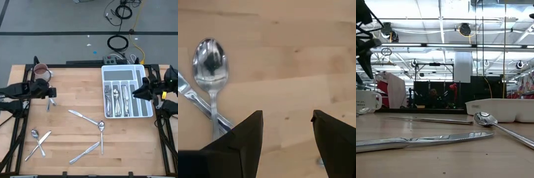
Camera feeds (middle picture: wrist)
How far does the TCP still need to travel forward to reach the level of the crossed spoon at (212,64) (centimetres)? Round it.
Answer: Around 8 centimetres.
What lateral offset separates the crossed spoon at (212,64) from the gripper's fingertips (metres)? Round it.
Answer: Left: 0.07 metres.
